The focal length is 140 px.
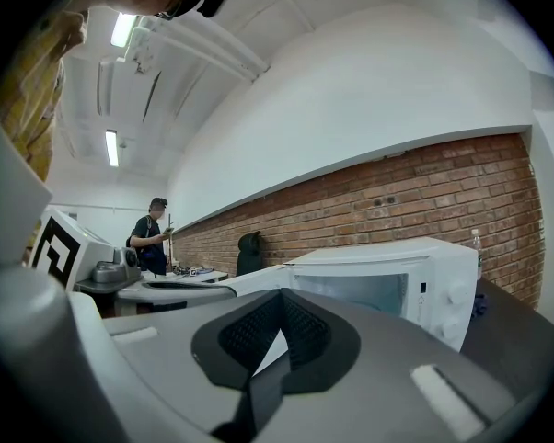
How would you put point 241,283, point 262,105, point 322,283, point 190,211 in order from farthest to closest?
point 190,211 → point 262,105 → point 322,283 → point 241,283

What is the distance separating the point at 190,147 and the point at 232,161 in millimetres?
1946

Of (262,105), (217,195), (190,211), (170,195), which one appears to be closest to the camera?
(262,105)

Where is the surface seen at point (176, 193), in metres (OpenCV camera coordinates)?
(-2.383, -0.664, 2.871)

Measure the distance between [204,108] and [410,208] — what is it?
9.548ft

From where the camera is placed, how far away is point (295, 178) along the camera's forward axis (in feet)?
2.730

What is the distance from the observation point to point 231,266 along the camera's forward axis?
1.454m

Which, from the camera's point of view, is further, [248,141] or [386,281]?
[248,141]

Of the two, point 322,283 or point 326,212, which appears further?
point 326,212

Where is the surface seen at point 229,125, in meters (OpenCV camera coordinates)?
(-0.549, -1.096, 1.369)

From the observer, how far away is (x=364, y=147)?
21.82 inches

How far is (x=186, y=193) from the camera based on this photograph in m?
2.263

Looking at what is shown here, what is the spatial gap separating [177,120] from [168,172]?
1.777m

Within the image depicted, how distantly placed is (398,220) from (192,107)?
3008mm

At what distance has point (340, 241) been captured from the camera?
0.748 metres

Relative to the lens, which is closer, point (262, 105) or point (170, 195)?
point (262, 105)

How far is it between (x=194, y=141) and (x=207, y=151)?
938 mm

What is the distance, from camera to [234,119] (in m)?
1.321

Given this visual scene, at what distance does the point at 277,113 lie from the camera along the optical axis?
3.027 ft

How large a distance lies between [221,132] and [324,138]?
54.42 inches

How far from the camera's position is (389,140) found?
47.5 centimetres

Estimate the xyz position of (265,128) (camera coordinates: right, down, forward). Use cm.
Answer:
(-9.8, -74.9, 99.5)

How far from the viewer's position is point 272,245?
1.080 metres
